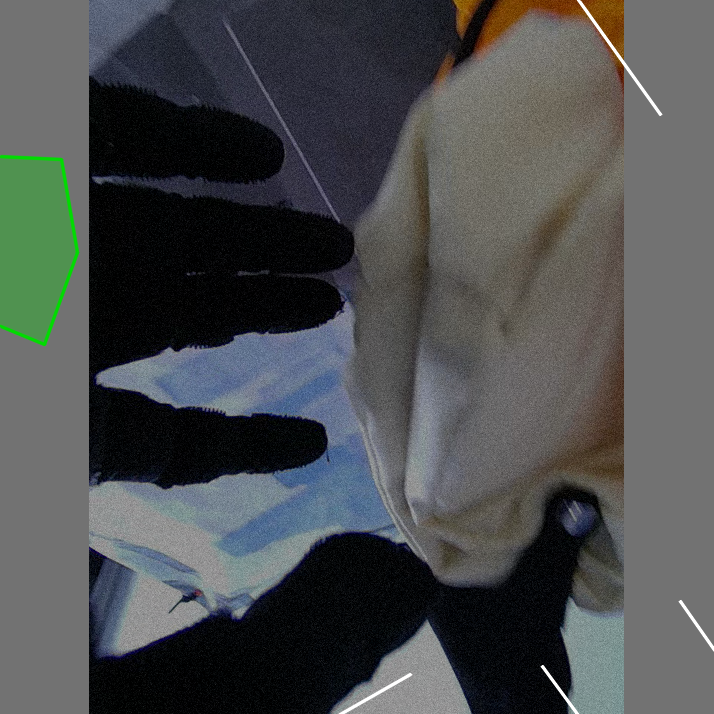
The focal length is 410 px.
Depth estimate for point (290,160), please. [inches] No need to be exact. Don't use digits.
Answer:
Nineteen inches.
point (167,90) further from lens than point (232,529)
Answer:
No.
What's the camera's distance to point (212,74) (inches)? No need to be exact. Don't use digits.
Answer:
Seventeen inches.
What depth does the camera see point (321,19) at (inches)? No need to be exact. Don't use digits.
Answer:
Sixteen inches.
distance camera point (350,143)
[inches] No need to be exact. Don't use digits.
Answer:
Nineteen inches.
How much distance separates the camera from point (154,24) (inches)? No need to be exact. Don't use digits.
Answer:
Sixteen inches.
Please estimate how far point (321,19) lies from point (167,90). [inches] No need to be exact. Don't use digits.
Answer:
Seven inches.
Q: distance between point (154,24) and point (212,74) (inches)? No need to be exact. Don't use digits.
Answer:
Three inches.
